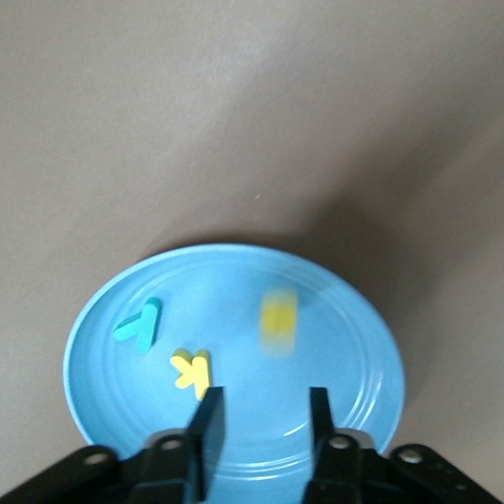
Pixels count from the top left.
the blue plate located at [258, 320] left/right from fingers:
left 0.009 m
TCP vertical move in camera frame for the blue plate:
up
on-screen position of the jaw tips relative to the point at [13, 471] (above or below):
above
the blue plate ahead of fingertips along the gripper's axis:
0.076 m
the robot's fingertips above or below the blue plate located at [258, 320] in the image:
below
